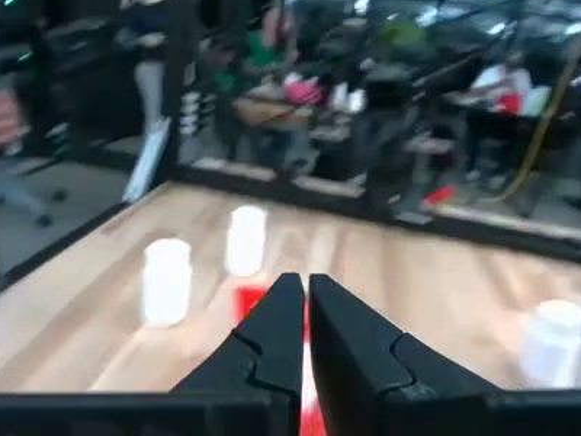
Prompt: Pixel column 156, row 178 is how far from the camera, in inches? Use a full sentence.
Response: The range from the camera to pixel column 156, row 178 is 31.3 in.

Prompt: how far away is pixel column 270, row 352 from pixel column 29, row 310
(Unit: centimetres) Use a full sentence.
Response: The distance of pixel column 29, row 310 from pixel column 270, row 352 is about 42.7 cm.

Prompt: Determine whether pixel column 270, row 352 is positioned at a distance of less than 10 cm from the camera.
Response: yes

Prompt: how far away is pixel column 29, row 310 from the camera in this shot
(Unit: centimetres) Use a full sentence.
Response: The camera sees pixel column 29, row 310 at a depth of 41.8 cm.

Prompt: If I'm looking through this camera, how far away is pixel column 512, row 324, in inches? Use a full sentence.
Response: From the viewpoint of this photo, pixel column 512, row 324 is 21.4 in away.

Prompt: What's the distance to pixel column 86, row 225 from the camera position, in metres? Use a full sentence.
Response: The depth of pixel column 86, row 225 is 0.598 m.

